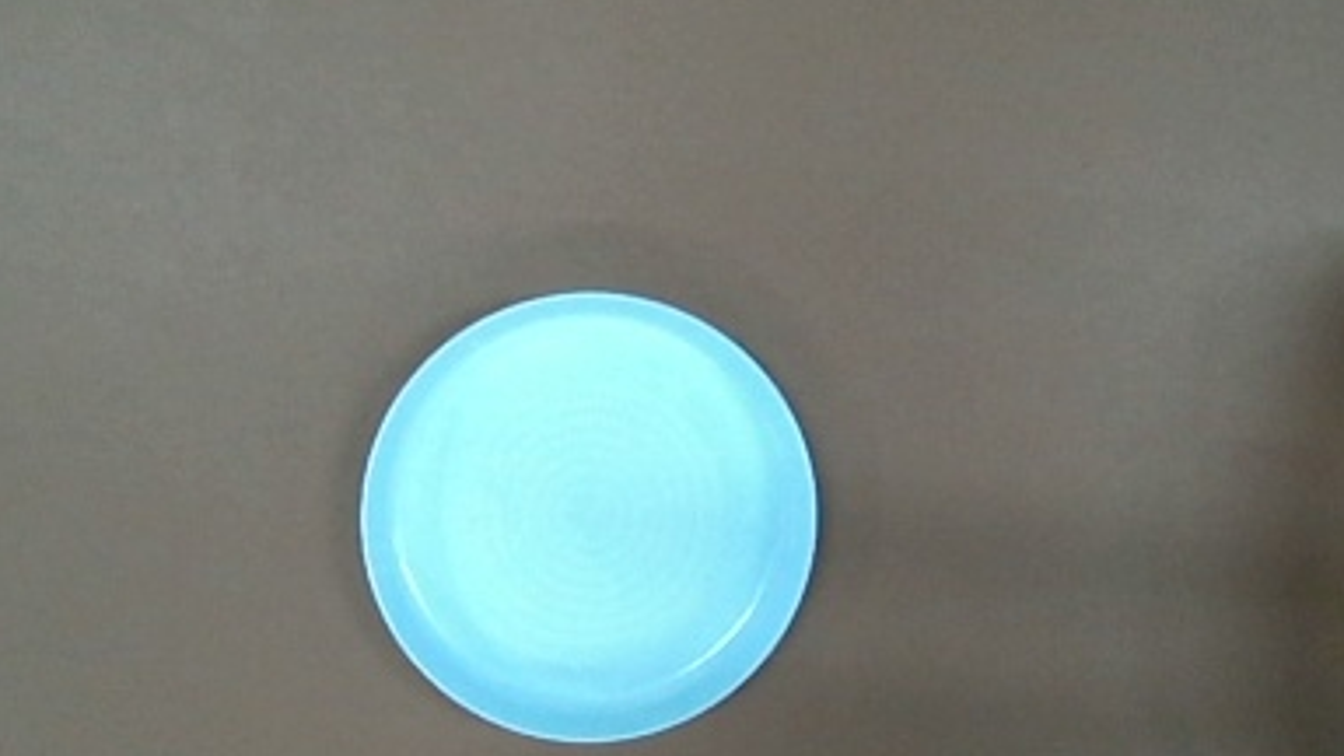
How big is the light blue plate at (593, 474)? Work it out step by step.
Real span ≈ 18.6 cm
Opposite edges: (362, 518), (817, 518)
Apparent span = 817 - 362 = 455 px
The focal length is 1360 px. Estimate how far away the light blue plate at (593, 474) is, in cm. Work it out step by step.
Distance from the camera = focal length · real span / apparent span = 1360 · 18.6 / 455 = 55.6 cm
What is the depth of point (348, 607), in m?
0.568
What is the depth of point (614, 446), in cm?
56.7
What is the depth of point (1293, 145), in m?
0.585
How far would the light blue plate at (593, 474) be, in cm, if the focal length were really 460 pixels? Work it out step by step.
Distance from the camera = focal length · real span / apparent span = 460 · 18.6 / 455 = 18.8 cm
